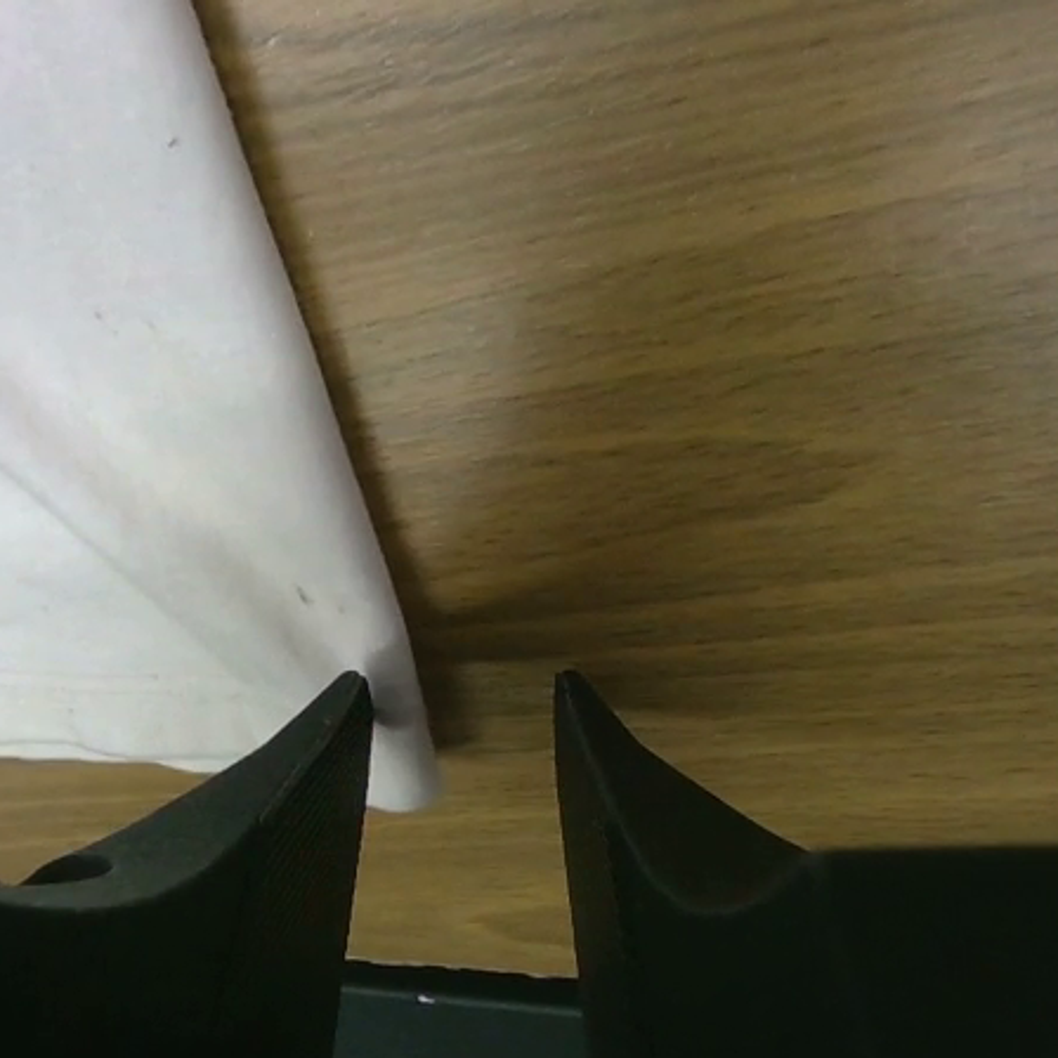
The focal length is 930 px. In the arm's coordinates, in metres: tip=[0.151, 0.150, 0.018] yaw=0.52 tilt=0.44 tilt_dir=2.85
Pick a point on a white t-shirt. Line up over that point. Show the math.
White t-shirt: at (50, 518)
Going straight down, the gripper lands at: (473, 664)
Offset right in the image: about -0.076 m
Offset up in the image: about 0.020 m
Image right, in the arm's axes = (cos(yaw), sin(yaw)) = (cos(0.52), sin(0.52)) = (0.868, 0.497)
Image up, in the arm's axes = (-sin(yaw), cos(yaw)) = (-0.497, 0.868)
Move = offset right * image right + offset up * image up = -0.076 * (0.868, 0.497) + 0.020 * (-0.497, 0.868) = (-0.076, -0.020) m
Target = tip + move = (0.151, 0.150) + (-0.076, -0.020) = (0.075, 0.130) m
Distance to move = sqrt((-0.076)^2 + (-0.020)^2) = 0.079 m
Lined up to begin with (within 0.02 m)? 0.079 >= 0.02, so no
